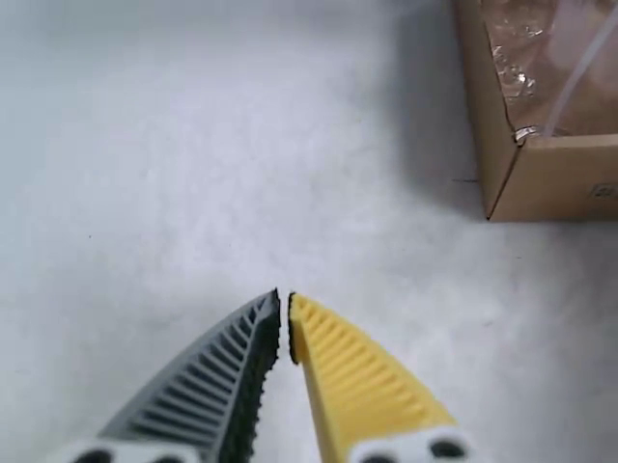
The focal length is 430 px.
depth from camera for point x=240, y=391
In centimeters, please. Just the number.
9

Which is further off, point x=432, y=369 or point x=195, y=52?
point x=195, y=52

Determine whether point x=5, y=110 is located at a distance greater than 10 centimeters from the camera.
Yes

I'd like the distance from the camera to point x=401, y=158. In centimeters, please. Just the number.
20

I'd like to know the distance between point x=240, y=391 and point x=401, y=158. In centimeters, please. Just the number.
14

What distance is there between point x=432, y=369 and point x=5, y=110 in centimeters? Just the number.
28

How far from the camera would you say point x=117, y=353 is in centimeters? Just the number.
18

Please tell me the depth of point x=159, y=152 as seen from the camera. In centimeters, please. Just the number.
23

